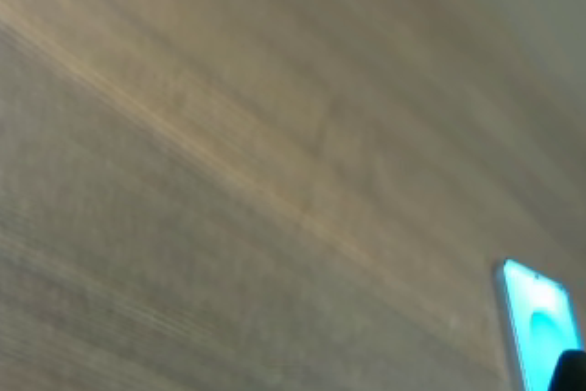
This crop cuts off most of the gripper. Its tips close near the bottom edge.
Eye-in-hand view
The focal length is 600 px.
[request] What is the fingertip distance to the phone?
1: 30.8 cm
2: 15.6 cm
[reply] 1
